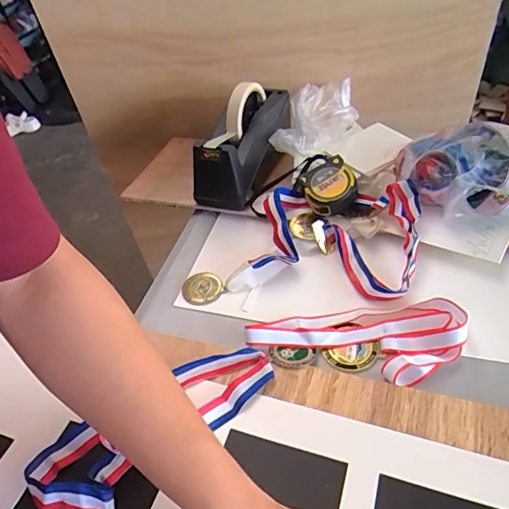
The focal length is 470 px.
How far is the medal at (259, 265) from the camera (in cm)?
57.0
